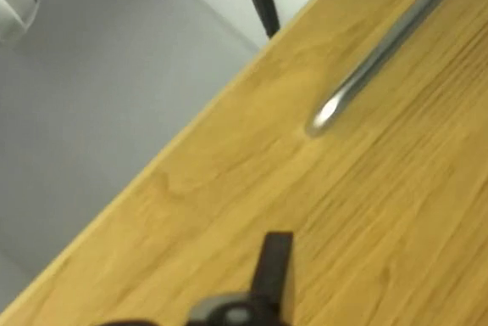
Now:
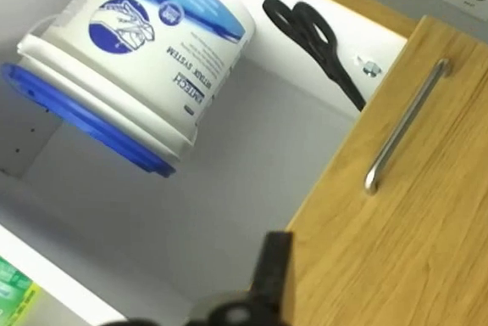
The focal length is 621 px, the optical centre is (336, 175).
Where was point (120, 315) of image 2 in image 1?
out of view
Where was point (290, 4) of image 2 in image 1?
out of view
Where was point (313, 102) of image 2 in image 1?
[207, 15]
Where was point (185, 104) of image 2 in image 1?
out of view
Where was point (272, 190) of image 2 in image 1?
[130, 116]
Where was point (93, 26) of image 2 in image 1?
out of view
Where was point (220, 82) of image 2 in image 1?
out of view
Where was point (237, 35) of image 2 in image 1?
out of view
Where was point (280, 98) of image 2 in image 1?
out of view
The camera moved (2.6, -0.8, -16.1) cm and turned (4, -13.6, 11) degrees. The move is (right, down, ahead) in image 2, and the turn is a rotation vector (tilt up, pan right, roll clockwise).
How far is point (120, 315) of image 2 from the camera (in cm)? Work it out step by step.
Match in image 1: out of view, so can't triangulate
Estimated depth ~ 48.0 cm
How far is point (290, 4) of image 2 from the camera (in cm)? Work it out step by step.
Match in image 1: out of view, so can't triangulate
Estimated depth ~ 56.1 cm
